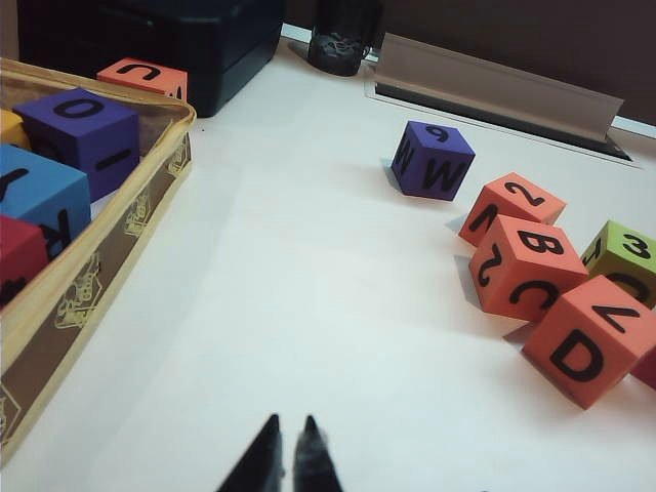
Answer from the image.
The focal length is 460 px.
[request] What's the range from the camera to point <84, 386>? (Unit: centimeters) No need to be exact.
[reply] 21
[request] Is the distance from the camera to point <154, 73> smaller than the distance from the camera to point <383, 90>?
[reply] yep
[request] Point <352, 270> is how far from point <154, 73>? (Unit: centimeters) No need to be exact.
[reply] 22
